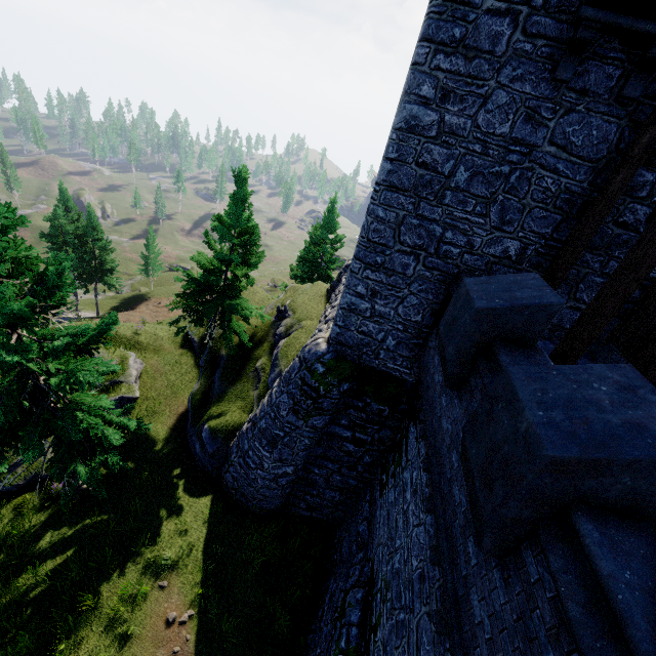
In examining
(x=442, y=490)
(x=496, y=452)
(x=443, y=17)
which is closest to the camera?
(x=496, y=452)

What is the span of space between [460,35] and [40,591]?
18.3 m

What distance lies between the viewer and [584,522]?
9.96 feet

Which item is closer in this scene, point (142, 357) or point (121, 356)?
point (121, 356)

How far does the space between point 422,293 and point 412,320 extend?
0.90 meters

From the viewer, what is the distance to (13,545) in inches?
430

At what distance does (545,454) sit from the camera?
2996 mm

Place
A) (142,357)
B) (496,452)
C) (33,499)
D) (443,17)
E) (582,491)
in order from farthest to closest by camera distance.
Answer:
(142,357)
(33,499)
(443,17)
(496,452)
(582,491)

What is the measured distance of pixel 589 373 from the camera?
3748 mm

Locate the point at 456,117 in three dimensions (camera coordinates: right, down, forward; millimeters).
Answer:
(2856, -4676, 7281)

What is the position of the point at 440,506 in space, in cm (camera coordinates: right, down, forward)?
(193, 308, 565)

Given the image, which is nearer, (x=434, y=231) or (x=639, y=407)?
(x=639, y=407)

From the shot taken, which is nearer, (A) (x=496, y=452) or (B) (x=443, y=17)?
(A) (x=496, y=452)

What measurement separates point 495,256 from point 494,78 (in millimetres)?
3813

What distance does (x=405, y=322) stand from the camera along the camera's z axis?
9922 mm

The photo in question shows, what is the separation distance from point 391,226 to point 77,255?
3985cm

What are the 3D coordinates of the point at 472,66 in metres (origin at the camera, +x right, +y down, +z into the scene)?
(2.99, -5.44, 6.81)

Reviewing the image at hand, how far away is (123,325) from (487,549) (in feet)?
77.3

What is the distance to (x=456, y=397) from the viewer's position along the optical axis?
646 centimetres

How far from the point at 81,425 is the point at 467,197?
11.7 metres

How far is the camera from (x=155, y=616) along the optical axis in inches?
391

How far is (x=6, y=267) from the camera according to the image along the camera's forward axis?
7152mm

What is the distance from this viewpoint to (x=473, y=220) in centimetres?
816
